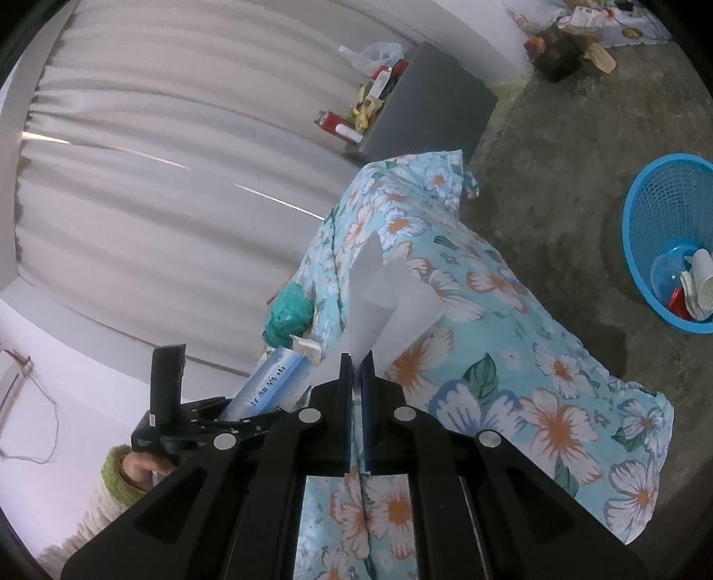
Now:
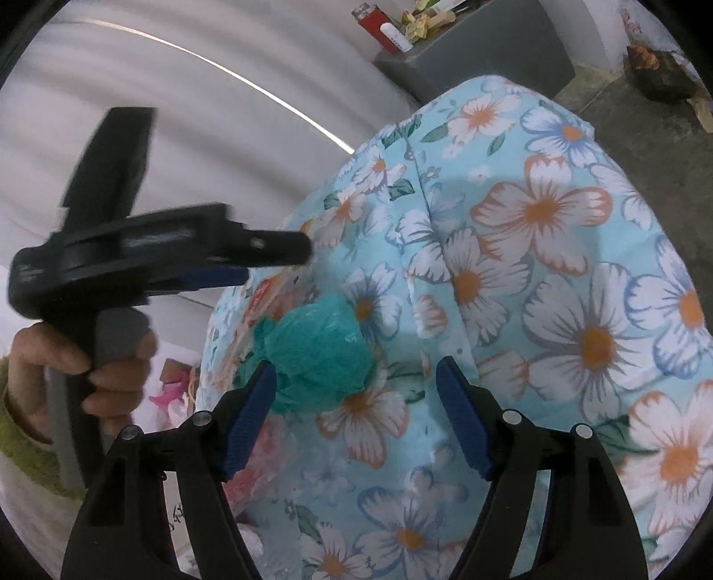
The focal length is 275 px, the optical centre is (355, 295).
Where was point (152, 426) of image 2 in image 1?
hidden
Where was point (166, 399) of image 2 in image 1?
hidden
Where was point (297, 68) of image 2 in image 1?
[288, 174]
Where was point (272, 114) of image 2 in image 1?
[279, 212]
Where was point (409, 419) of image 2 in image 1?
[317, 323]
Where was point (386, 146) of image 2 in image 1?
[323, 225]
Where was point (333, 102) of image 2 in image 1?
[321, 194]
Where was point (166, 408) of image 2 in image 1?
hidden
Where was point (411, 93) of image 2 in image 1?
hidden
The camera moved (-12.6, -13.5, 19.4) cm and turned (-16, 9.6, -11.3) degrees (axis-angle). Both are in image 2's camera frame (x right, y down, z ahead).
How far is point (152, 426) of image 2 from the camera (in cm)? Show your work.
Same point in image 1: hidden, so can't triangulate
Estimated depth ~ 114.1 cm
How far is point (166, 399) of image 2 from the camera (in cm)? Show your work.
Same point in image 1: hidden, so can't triangulate
Estimated depth ~ 105.5 cm
